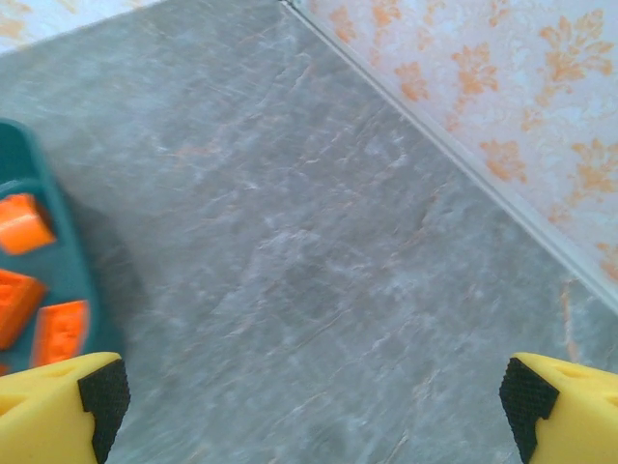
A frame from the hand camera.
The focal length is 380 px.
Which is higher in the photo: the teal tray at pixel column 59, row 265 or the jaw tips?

the teal tray at pixel column 59, row 265

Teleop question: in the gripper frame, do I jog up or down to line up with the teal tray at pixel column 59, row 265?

down

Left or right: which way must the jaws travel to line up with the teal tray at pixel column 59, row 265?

left

